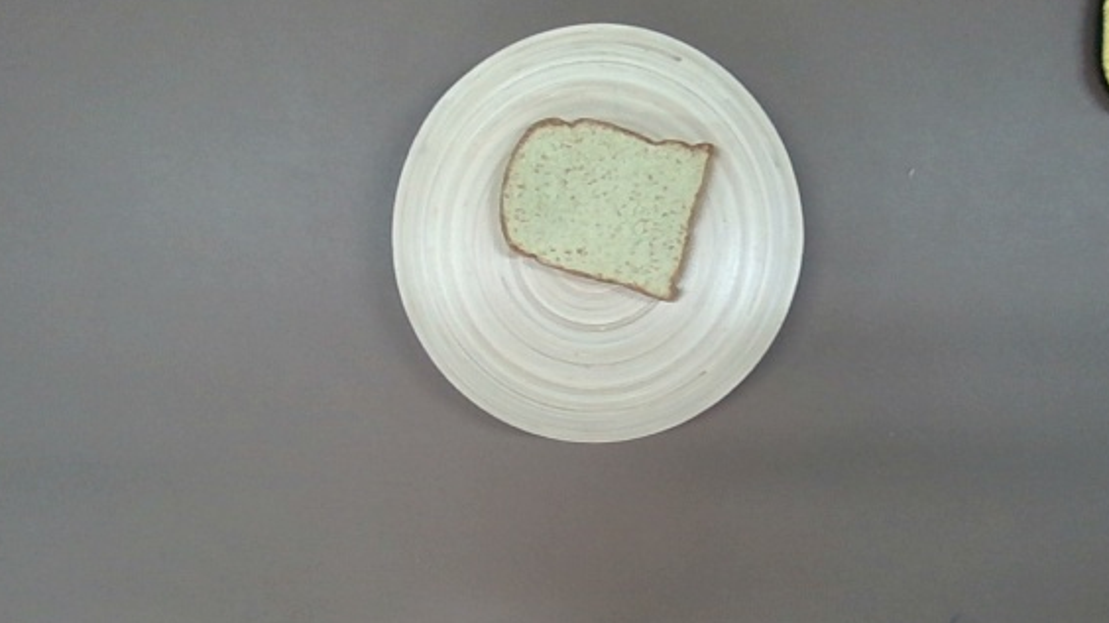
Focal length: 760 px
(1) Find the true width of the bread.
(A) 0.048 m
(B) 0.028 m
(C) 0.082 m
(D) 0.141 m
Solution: D
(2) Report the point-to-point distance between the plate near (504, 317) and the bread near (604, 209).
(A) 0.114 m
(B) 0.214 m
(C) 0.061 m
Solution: A
